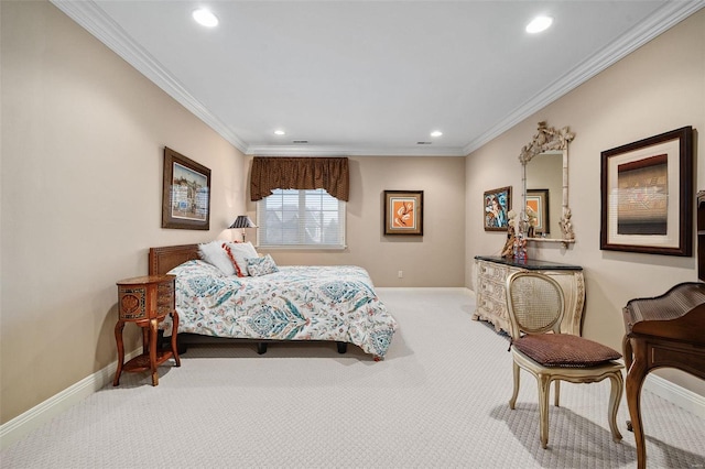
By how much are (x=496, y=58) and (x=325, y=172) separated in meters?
3.33

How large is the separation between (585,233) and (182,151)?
172 inches

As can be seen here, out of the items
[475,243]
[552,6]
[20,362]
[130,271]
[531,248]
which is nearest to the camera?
[20,362]

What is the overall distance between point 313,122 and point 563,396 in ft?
13.4

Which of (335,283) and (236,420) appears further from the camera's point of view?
(335,283)

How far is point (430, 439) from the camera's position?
167cm

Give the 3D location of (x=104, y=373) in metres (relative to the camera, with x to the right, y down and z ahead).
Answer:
(-1.93, 1.08, 2.26)

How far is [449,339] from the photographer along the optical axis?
325cm

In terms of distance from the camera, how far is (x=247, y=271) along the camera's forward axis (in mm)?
3498

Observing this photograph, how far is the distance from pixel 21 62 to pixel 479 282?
460 centimetres

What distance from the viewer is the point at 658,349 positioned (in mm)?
1291

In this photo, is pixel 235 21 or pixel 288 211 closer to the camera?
pixel 235 21

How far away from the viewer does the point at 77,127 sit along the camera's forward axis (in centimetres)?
204

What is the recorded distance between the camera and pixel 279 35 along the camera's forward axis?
2340 millimetres

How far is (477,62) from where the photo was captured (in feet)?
8.87

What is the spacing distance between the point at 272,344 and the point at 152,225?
5.58ft

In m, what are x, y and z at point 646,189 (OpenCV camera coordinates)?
(2.27, -0.35, 2.25)

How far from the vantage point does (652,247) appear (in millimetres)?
2170

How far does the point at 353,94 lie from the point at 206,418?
3276mm

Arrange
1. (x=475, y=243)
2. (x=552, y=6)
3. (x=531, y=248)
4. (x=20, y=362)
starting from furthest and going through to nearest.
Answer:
1. (x=475, y=243)
2. (x=531, y=248)
3. (x=552, y=6)
4. (x=20, y=362)

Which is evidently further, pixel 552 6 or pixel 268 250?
pixel 268 250

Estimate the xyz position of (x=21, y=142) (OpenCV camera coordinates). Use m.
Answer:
(-1.92, -0.53, 1.69)

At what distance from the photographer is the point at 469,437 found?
5.56 feet
